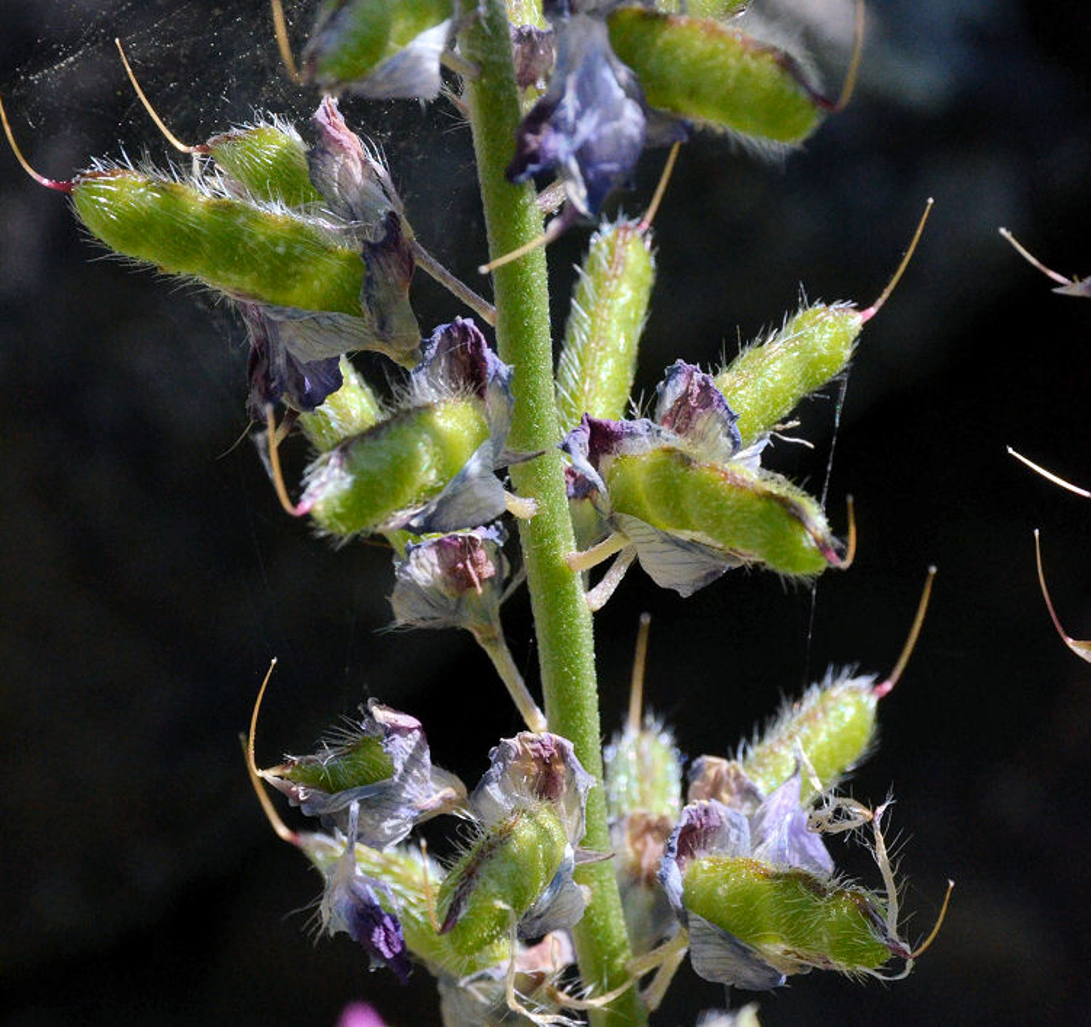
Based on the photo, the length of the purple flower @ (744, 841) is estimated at 1.3 centimetres.
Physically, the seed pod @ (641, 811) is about 2.1 centimetres in length.
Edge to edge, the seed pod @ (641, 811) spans 0.5 centimetres.
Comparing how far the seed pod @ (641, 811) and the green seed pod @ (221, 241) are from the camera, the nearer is the green seed pod.
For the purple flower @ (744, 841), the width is 0.9 centimetres.
